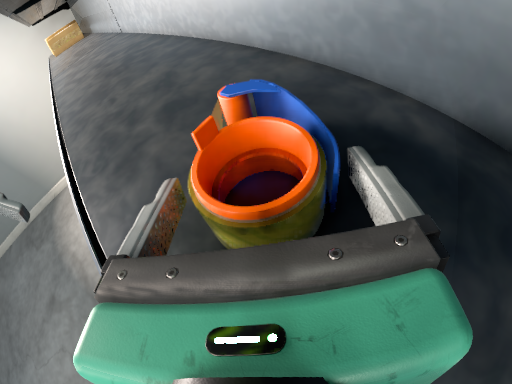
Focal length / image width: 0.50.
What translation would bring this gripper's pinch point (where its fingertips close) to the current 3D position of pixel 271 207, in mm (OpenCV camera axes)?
(3, 18, -38)

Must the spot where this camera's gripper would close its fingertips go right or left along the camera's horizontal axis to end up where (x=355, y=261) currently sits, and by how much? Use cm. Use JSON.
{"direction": "right", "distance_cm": 2.3}

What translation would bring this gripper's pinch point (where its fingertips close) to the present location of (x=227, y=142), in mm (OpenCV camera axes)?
(-24, -24, 12)

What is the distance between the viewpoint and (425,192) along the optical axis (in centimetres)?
17.2

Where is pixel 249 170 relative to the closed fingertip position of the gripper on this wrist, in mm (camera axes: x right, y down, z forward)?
(-10, -6, 42)

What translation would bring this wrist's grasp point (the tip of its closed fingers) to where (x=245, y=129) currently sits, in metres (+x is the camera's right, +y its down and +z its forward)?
(-0.012, -0.032, 0.010)

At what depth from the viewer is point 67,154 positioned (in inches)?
13.02

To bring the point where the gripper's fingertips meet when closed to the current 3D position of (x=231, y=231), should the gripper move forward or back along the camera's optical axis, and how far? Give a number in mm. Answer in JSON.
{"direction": "back", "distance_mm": 27}

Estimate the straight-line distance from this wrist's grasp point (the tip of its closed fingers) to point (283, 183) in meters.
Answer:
0.039

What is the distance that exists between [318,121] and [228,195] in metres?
0.091

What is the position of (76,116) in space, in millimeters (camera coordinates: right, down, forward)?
(-334, -141, 384)

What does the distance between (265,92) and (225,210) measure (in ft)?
0.400

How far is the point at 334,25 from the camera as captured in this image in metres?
0.252

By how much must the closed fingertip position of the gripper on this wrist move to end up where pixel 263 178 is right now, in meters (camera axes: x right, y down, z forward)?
(0.002, 0.000, 0.042)

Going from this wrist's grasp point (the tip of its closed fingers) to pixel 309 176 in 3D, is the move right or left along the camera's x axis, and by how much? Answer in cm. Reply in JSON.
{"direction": "right", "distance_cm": 2.4}

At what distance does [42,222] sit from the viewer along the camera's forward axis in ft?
6.565

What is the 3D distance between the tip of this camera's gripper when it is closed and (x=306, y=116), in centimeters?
5.2

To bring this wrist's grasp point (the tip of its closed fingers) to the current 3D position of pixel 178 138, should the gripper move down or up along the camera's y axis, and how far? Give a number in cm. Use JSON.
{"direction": "up", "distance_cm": 4.7}

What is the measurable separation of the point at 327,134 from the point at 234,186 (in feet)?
0.293

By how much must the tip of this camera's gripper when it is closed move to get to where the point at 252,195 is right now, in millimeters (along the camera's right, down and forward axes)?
(-7, 14, 34)
